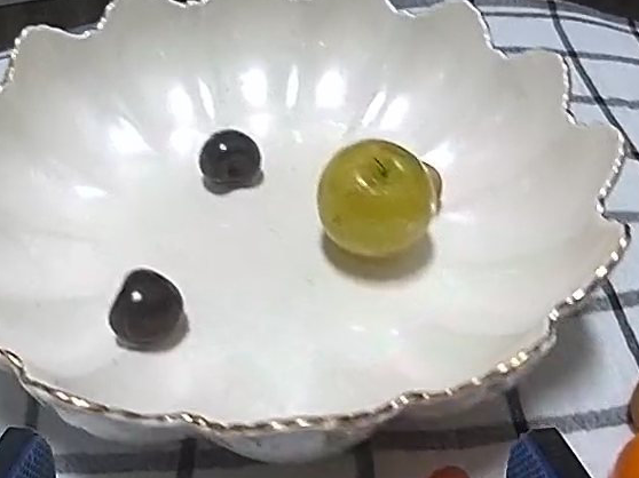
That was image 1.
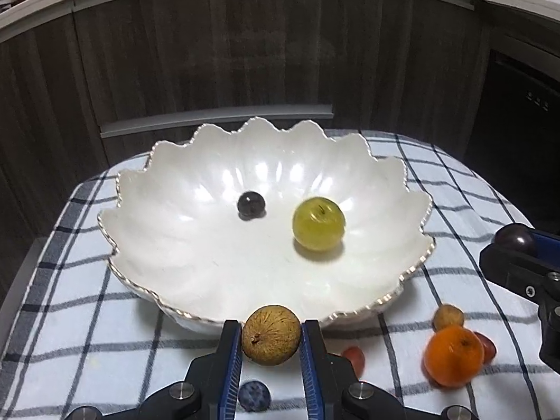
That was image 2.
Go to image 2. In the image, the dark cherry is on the right.
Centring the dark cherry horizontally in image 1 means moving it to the right.
